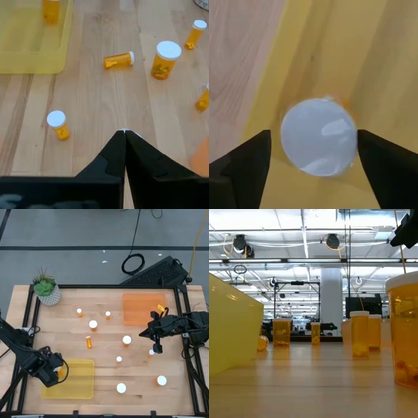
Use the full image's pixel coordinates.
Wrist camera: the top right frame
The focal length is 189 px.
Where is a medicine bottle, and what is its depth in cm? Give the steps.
Position in the image: (318, 136)
Edges: (317, 99), (320, 176)
Size in pixels = √((320 − 317)² + (176 − 99)²) = 77 px
Actual size ≈ 4.2 cm
Depth = focal length × actual size ÷ size in pixels = 189 × 4.2 ÷ 77 = 10.3 cm
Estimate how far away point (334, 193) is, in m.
0.192
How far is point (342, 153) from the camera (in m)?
0.099
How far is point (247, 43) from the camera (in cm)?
16.9
